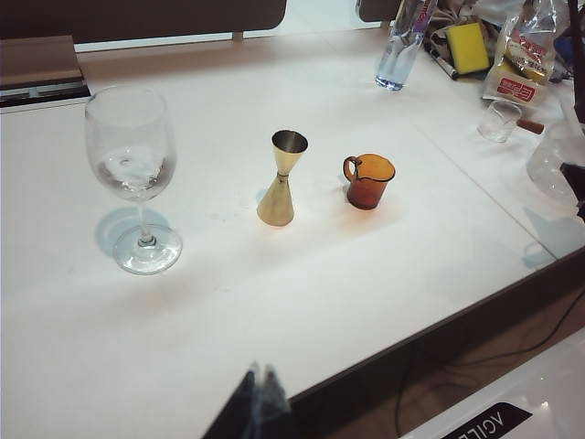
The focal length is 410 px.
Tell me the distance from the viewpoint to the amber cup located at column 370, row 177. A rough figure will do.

0.57 metres.

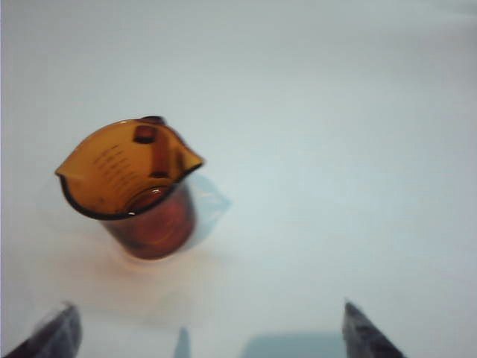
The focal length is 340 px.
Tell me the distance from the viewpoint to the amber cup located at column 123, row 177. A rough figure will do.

0.20 metres.

